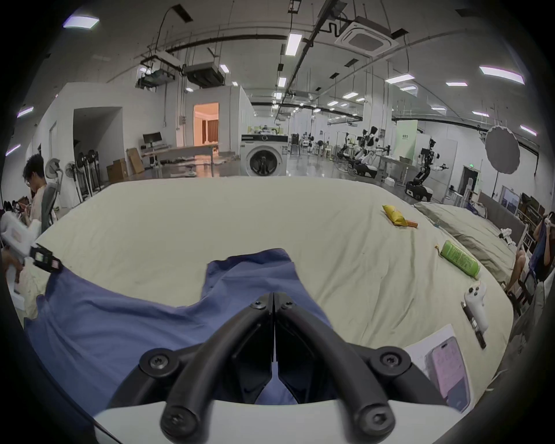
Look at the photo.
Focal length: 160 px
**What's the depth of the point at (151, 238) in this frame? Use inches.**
13.8 in

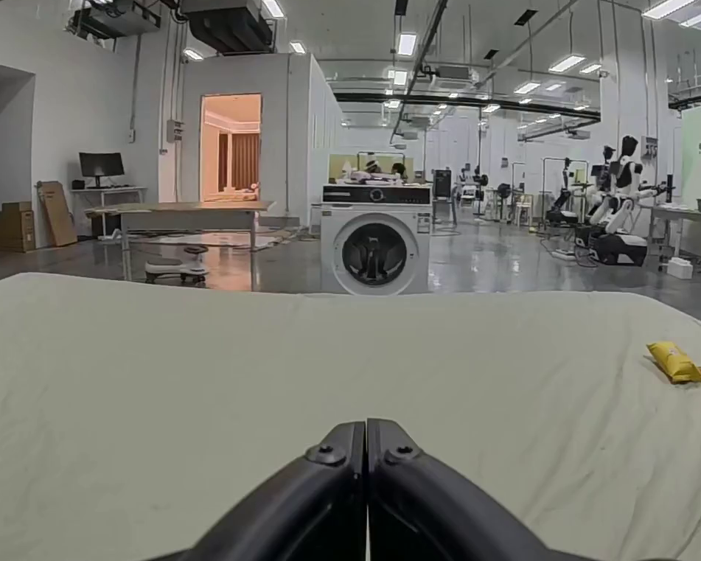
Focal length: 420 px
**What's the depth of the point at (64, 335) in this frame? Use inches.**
28.6 in

